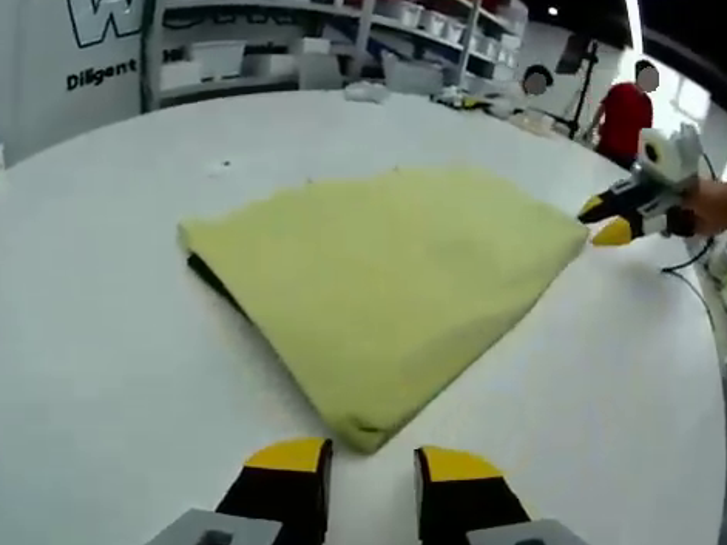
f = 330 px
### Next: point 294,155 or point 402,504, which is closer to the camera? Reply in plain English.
Point 402,504 is the nearer one.

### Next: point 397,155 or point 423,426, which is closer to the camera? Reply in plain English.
Point 423,426 is the nearer one.

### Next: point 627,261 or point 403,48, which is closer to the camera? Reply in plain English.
Point 627,261 is the nearer one.

